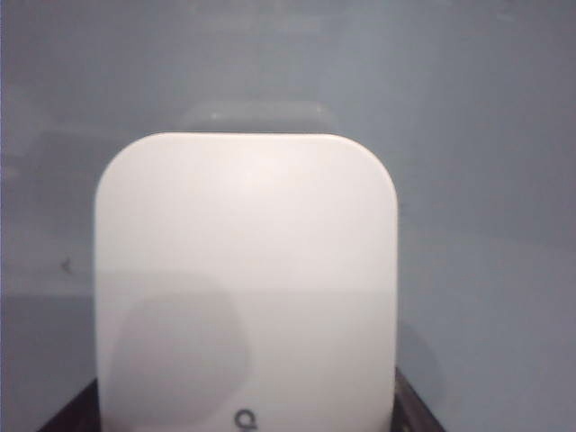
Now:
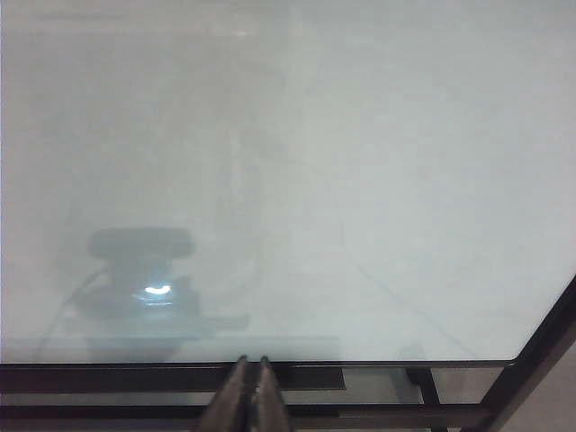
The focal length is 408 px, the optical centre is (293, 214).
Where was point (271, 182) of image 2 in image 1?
out of view
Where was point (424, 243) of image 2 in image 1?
out of view
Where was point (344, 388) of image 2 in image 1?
out of view
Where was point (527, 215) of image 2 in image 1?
out of view
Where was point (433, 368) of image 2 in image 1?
out of view
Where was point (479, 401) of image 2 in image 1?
out of view
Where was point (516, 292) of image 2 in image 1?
out of view
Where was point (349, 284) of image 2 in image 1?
out of view
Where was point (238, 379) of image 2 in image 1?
on the gripper
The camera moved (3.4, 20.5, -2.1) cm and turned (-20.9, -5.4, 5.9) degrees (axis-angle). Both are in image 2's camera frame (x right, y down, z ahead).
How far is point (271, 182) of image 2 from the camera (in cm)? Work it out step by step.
Same point in image 1: out of view, so can't triangulate
Estimated depth ≈ 32.3 cm
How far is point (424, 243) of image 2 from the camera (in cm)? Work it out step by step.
Same point in image 1: out of view, so can't triangulate
Estimated depth ≈ 38.0 cm
